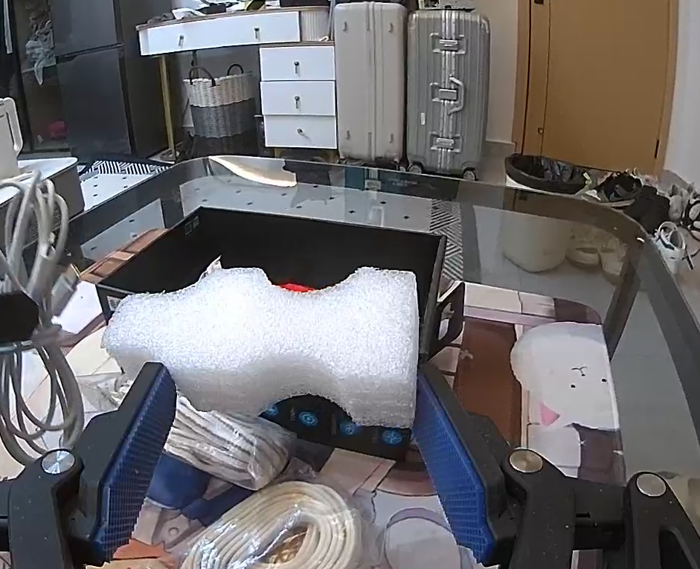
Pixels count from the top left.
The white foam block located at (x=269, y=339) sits 11.4 centimetres from the camera.
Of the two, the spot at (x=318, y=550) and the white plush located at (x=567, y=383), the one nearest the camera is the spot at (x=318, y=550).
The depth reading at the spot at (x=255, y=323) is 11.8 centimetres.
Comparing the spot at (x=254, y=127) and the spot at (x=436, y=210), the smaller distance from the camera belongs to the spot at (x=436, y=210).
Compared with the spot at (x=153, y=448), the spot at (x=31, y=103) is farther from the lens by 208.5 centimetres.
